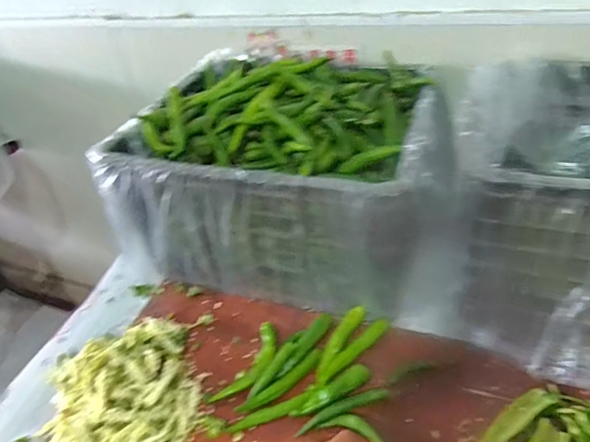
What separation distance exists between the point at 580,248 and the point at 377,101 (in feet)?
1.14

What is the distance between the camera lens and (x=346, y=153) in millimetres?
617

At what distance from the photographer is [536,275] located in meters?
0.50

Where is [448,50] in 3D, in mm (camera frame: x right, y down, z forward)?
(253, -282, 681)

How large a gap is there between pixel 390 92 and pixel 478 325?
0.37m

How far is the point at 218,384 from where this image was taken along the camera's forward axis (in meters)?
0.60

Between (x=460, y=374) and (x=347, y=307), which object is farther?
(x=347, y=307)

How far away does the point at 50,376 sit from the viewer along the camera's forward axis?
0.65m

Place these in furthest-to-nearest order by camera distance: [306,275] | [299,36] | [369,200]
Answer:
[299,36] > [306,275] > [369,200]

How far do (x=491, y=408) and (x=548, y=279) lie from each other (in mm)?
176

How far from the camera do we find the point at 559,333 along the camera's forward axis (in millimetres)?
518

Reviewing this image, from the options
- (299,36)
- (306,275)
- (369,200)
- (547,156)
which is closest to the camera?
(369,200)

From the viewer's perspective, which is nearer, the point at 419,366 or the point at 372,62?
the point at 419,366

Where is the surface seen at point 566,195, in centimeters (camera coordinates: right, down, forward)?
(27.6, -2.6, 41.5)

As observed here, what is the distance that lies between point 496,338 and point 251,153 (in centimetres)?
44.6

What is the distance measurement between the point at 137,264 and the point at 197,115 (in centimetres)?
28.5

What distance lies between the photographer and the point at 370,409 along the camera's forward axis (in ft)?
1.75

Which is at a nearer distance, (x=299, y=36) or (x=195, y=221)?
(x=195, y=221)

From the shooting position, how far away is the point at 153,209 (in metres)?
0.61

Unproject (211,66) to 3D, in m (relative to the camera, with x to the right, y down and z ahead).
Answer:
(-0.162, -0.301, 0.817)

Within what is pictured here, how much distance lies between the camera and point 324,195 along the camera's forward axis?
0.50 m

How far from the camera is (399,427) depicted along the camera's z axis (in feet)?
1.70

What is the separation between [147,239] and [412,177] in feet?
1.40
